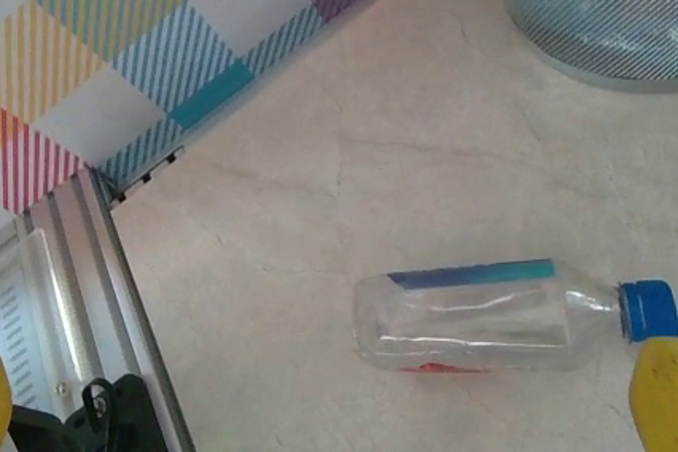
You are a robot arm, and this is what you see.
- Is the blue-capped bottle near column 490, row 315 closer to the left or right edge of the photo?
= right
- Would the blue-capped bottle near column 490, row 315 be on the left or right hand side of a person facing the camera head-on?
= left
